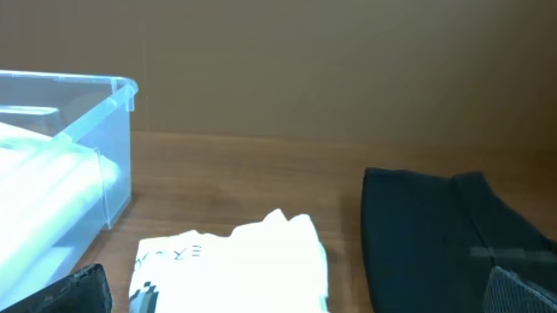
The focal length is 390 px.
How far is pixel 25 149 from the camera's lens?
425 millimetres

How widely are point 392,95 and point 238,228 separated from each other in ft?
1.14

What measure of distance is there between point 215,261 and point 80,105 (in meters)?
0.24

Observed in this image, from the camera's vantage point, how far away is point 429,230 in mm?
360

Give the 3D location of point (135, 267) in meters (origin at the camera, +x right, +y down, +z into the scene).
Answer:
(-0.120, 0.094, 0.343)

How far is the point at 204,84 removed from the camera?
603 millimetres

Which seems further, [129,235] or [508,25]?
[508,25]

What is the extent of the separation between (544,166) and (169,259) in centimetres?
56.2

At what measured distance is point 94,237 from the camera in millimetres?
389

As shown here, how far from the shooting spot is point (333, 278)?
0.36 meters

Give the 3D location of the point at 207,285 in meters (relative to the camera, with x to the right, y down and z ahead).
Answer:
(-0.053, 0.099, 0.306)

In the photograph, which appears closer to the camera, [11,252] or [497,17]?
[11,252]

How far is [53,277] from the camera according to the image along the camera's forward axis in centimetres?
32.6

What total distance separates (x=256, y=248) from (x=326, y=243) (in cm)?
8.8

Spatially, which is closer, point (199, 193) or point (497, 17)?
point (199, 193)

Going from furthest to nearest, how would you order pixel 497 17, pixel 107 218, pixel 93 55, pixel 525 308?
pixel 93 55 > pixel 497 17 > pixel 107 218 > pixel 525 308

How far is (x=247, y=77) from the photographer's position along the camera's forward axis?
23.44 inches

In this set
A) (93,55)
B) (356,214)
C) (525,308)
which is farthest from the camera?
(93,55)

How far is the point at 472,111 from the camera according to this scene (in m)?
0.61

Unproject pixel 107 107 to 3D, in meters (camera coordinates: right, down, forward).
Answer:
(-0.150, -0.044, 0.357)

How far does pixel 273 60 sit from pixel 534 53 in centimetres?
39.9

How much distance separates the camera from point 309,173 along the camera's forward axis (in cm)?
53.4

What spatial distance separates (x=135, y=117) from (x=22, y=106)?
0.20 metres
